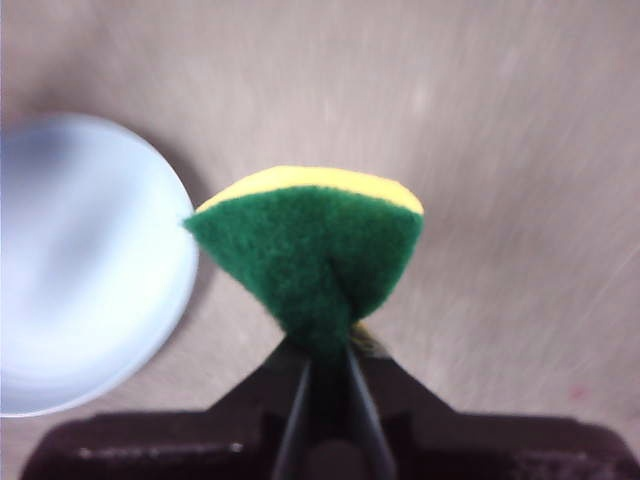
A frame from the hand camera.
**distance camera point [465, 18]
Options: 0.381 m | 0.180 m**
0.381 m

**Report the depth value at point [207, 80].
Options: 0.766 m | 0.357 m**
0.357 m

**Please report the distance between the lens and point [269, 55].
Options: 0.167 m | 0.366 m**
0.366 m

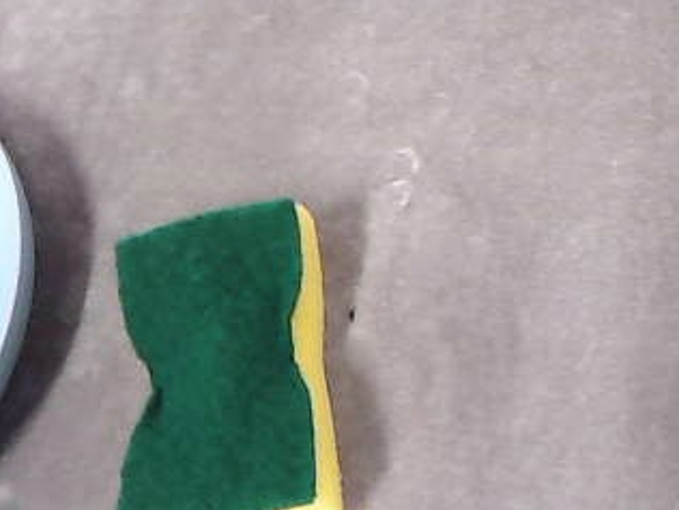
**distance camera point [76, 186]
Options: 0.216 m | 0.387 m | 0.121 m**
0.387 m

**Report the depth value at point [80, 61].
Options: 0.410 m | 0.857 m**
0.410 m

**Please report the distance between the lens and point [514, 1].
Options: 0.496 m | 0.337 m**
0.337 m

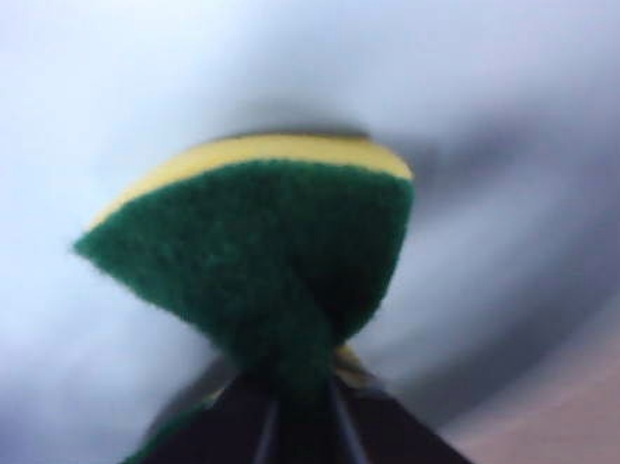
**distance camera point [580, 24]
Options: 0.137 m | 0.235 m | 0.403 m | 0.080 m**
0.137 m

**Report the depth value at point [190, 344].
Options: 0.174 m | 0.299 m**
0.174 m

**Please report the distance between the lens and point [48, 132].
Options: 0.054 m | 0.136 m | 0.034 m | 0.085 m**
0.136 m

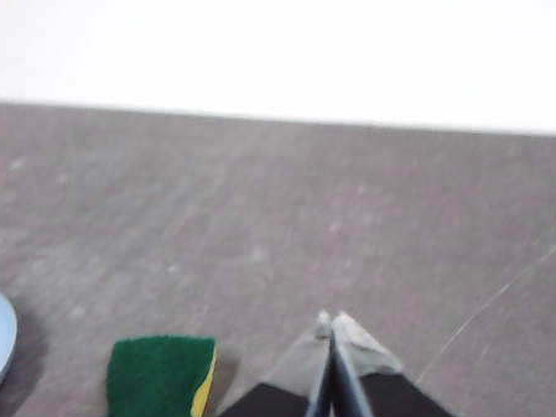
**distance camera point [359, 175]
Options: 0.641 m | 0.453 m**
0.641 m

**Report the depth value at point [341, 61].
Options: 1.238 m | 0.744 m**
0.744 m

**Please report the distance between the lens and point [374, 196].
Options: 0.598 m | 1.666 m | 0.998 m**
0.598 m

